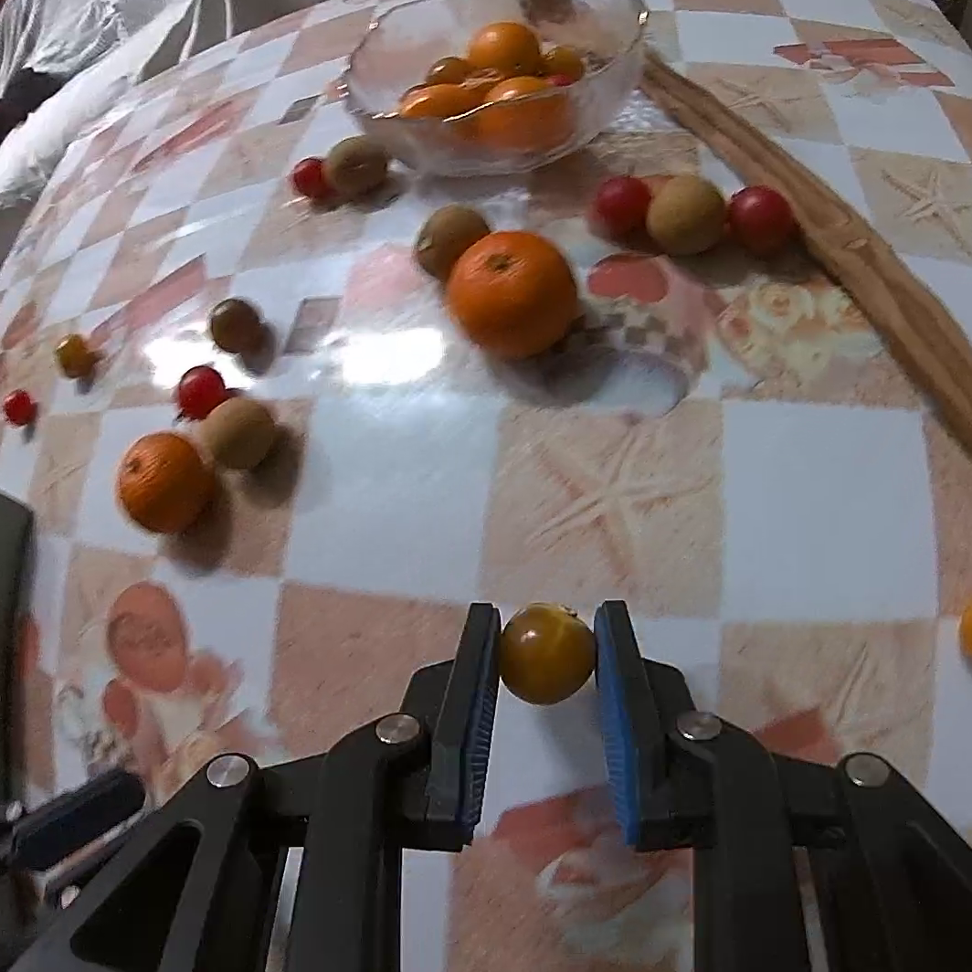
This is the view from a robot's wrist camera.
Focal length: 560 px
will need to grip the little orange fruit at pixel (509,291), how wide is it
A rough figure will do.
Roughly 4 centimeters.
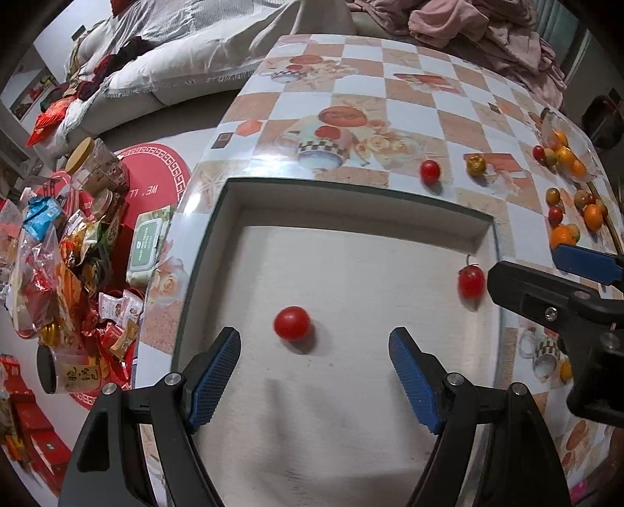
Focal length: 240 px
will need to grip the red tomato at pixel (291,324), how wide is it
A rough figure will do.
Roughly 2 centimeters.
